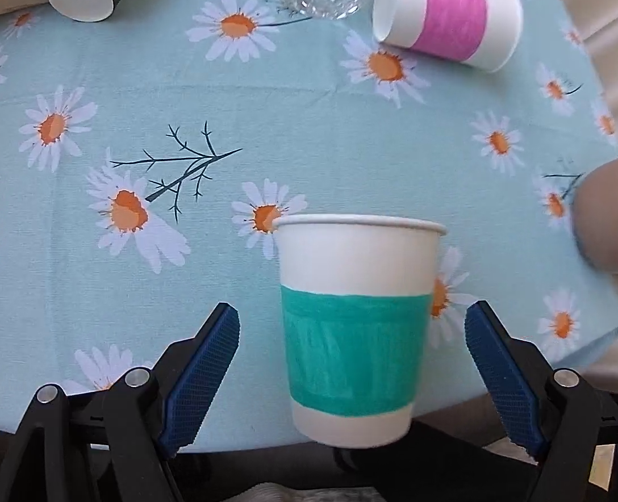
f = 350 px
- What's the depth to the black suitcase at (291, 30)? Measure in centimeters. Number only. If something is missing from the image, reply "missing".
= missing
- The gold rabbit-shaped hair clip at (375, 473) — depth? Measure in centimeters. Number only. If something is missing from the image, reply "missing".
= missing
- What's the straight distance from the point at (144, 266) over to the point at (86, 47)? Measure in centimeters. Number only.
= 14.7
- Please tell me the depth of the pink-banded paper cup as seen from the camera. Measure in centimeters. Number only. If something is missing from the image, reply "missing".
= 17.1
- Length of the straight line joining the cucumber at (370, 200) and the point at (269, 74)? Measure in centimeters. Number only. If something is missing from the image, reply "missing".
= missing
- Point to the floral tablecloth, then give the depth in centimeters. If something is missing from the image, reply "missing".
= (126, 109), 16.8 centimeters
